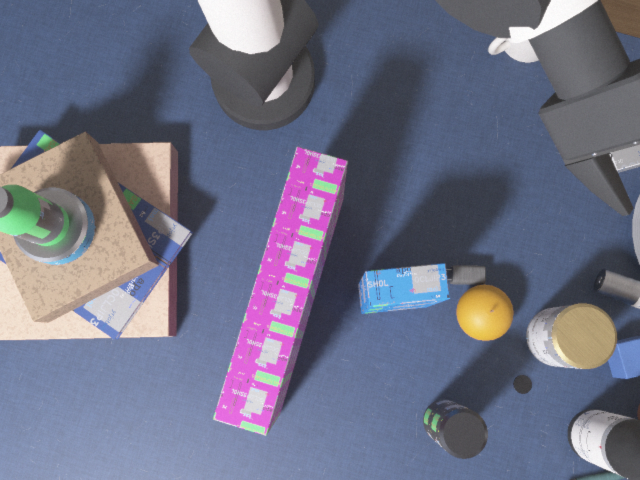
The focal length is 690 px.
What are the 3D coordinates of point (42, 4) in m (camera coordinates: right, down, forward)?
(-0.387, -0.329, 0.967)

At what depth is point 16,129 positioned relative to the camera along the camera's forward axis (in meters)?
0.941

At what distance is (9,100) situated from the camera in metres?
0.947

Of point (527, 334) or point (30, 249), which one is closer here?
point (30, 249)

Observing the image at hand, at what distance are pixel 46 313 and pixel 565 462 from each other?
65.5cm

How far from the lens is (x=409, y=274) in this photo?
0.732 m

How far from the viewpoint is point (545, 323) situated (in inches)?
32.34

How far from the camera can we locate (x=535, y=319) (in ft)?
2.863

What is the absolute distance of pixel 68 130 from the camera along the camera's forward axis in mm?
940

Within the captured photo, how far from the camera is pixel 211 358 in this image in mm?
893

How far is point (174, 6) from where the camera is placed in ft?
3.167

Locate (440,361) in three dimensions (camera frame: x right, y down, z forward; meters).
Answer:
(0.155, 0.156, 0.890)

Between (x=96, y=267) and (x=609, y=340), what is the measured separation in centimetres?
59.1

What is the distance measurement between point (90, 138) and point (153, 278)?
18.5 cm

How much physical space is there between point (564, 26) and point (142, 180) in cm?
55.9

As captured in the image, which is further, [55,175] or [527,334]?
[527,334]

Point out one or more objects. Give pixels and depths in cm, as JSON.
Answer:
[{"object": "coin", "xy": [522, 384], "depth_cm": 88.2}, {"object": "charger", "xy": [467, 275], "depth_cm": 87.9}]

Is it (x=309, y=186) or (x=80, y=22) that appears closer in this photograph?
(x=309, y=186)
